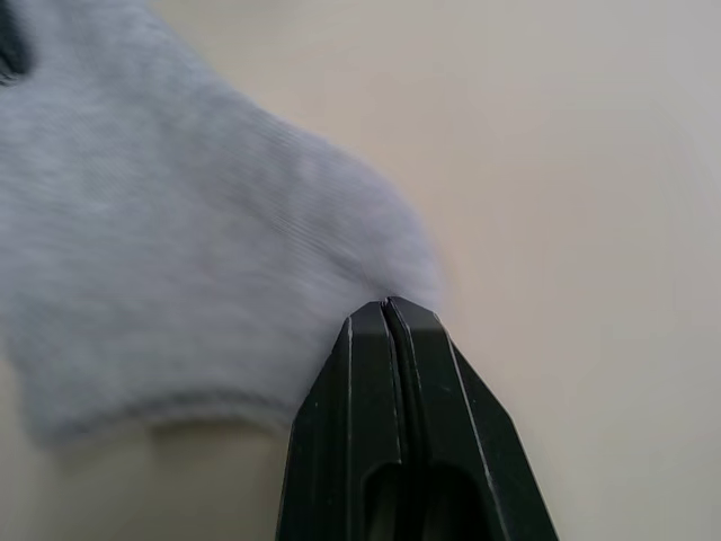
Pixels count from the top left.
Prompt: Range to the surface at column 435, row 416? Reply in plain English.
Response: Roughly 6.0 centimeters from the viewpoint.

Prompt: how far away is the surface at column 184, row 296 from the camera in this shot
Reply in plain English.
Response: The camera is 9.5 centimeters from the surface at column 184, row 296.

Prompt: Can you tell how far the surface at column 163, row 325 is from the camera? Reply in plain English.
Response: Estimated at 9.2 centimeters.

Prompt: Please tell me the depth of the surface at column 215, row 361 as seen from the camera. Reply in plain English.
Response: 8.8 centimeters from the camera.

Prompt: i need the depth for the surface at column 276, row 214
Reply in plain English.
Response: Its depth is about 10.1 centimeters.

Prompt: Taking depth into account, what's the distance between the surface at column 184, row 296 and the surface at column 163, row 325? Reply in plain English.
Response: Approximately 0.7 centimeters.

